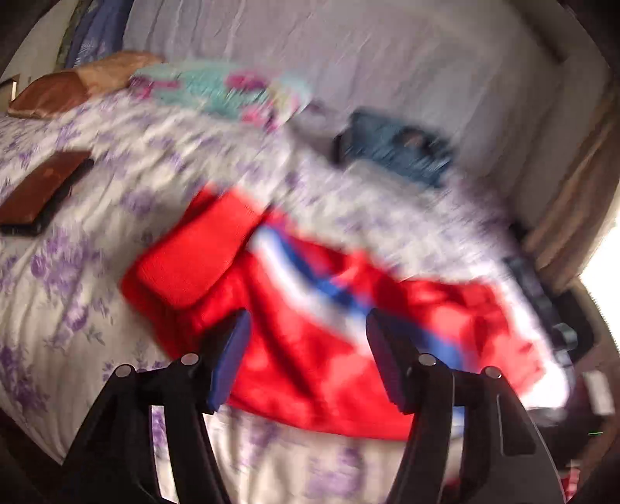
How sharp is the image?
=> The image is blurry, especially toward the right side.
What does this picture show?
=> A two-fingered gripper reaches toward a crumpled red garment with blue and white stripes on a bed with a floral sheet, with a few other items lying around it.
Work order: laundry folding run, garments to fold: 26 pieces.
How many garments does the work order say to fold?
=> 26 pieces
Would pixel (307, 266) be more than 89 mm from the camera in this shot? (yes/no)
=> yes
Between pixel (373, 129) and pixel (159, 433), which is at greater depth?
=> pixel (373, 129)
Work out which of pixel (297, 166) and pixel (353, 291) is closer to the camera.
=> pixel (353, 291)
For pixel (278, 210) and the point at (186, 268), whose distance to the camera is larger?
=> pixel (278, 210)
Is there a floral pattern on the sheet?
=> Yes, purple flowers.
